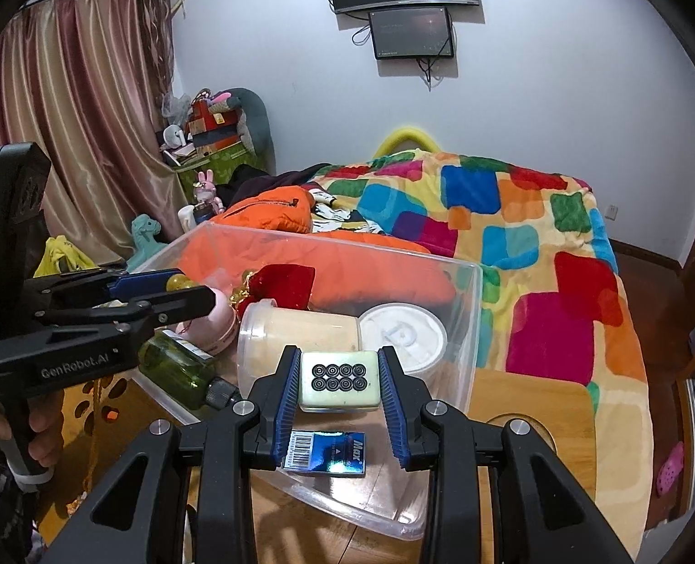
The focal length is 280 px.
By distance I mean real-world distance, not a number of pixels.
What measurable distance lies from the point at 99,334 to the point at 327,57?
168.7 centimetres

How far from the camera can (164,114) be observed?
55.67 inches

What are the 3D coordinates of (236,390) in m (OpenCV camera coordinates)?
(-0.071, 0.070, 0.162)

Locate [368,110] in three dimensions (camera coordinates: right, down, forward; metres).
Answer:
(0.124, -0.951, 1.354)

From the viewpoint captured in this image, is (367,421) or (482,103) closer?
(367,421)

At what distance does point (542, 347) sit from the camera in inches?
12.56

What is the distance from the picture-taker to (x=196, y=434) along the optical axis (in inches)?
2.48

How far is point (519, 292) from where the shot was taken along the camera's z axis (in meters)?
0.41

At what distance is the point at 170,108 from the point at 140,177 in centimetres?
57.7

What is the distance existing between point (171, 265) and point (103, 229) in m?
1.69

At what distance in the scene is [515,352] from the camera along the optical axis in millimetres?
341

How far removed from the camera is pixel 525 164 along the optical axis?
120.7cm

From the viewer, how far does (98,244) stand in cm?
114.4

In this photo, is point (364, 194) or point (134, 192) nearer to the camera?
point (364, 194)

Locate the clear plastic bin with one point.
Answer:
(471, 329)

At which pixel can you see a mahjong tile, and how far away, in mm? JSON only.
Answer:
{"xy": [340, 380], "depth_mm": 108}

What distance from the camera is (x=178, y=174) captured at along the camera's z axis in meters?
1.48

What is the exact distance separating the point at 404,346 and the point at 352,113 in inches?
61.87

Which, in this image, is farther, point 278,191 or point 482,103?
point 482,103
